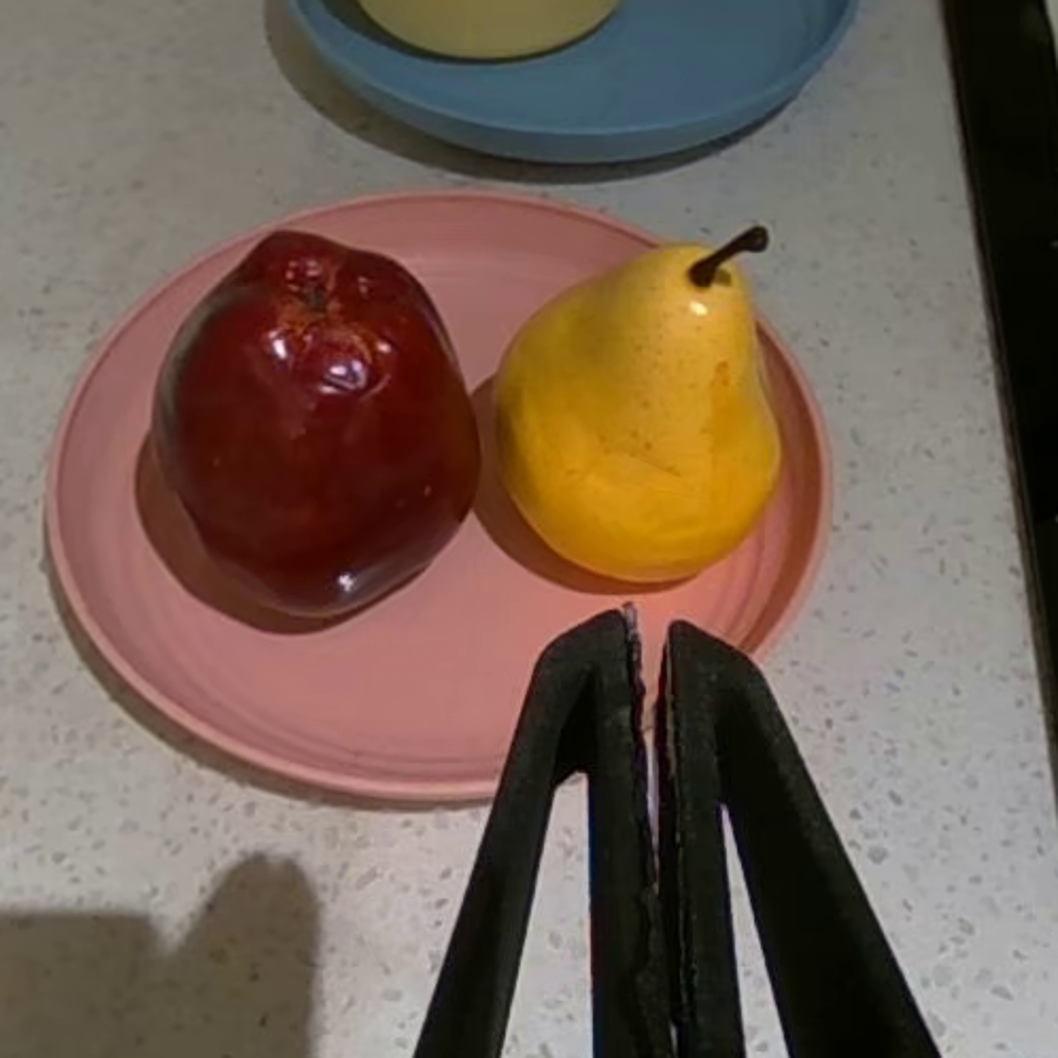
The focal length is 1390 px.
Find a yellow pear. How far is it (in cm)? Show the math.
Position in the image: (629, 385)
Edges: (498, 417), (768, 400)
Size in the image = √((768 - 498)² + (417 - 400)²) = 271 px
Actual size ≈ 6.3 cm
Distance from the camera = focal length · actual size / size in the image = 1390 · 6.3 / 271 = 32.3 cm
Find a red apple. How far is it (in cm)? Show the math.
Position in the image: (317, 453)
Edges: (231, 271), (407, 581)
Size in the image = √((407 - 231)² + (581 - 271)²) = 356 px
Actual size ≈ 7.9 cm
Distance from the camera = focal length · actual size / size in the image = 1390 · 7.9 / 356 = 30.8 cm
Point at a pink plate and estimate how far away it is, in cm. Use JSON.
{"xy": [366, 704], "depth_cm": 34.4}
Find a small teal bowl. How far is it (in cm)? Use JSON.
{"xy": [723, 28], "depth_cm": 47.6}
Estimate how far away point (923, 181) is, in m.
0.450
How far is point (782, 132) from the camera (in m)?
0.463
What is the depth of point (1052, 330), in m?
0.413
